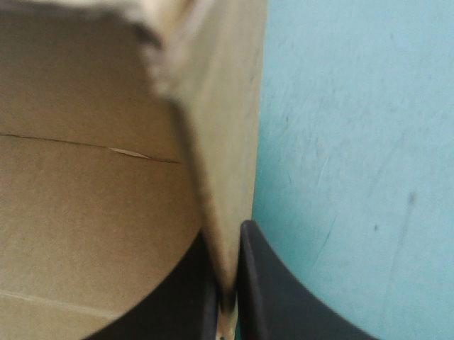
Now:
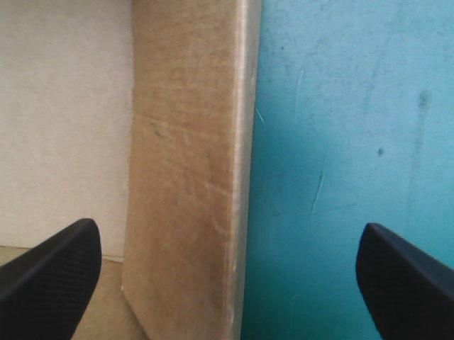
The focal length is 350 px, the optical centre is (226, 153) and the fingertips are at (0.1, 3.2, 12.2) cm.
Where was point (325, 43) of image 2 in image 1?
[347, 143]
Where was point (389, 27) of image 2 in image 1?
[394, 143]
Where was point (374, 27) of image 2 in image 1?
[384, 141]
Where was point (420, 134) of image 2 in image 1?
[407, 222]
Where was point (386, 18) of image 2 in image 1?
[393, 138]
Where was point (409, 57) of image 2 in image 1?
[406, 167]
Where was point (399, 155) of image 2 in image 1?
[389, 233]
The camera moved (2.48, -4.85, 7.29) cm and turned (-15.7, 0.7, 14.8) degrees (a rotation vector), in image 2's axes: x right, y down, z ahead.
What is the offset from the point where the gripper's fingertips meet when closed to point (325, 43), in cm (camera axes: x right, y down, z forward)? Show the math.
Same point in image 1: (347, 143)
Lens distortion: small
Corrected for the turn = (347, 143) rotated by (15.7, -0.7, -14.8) degrees = (330, 12)
Shift in y = 12 − 43 = -31 px
Pixels from centre = 12 − 153 = -141 px
Depth = (focal length × move down − pixels from centre × move ahead) ÷ shift = (350 × (-4.85) − (-141) × 7.29) ÷ (-31) = (-1697.5 − (-1027.89)) ÷ (-31) = -669.61 ÷ (-31) = 21.6 cm
Right of the camera = (x − centre x) × depth ÷ focal length = (325 − 226) × 21.6 ÷ 350 = 6.1 cm
Down from the camera = (y − centre y) × depth ÷ focal length = (43 − 153) × 21.6 ÷ 350 = -6.8 cm
Offset = (right, down, depth) − fingertips = (6.1, -6.8, 21.6) − (0.1, 3.2, 12.2) = (6.0, -10.0, 9.4) cm
Would the fingertips close on that exact spot? no
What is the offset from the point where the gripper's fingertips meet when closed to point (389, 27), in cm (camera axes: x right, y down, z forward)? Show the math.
Same point in image 1: (394, 143)
Lens distortion: small
Corrected for the turn = (394, 143) rotated by (15.7, -0.7, -14.8) degrees = (378, -1)
Shift in y = -1 − 27 = -28 px
Pixels from centre = -1 − 153 = -154 px
Depth = (focal length × move down − pixels from centre × move ahead) ÷ shift = (350 × (-4.85) − (-154) × 7.29) ÷ (-28) = (-1697.5 − (-1122.66)) ÷ (-28) = -574.84 ÷ (-28) = 20.5 cm
Right of the camera = (x − centre x) × depth ÷ focal length = (389 − 226) × 20.5 ÷ 350 = 9.5 cm
Down from the camera = (y − centre y) × depth ÷ focal length = (27 − 153) × 20.5 ÷ 350 = -7.4 cm
Offset = (right, down, depth) − fingertips = (9.5, -7.4, 20.5) − (0.1, 3.2, 12.2) = (9.4, -10.6, 8.3) cm
Would the fingertips close on that exact spot? no
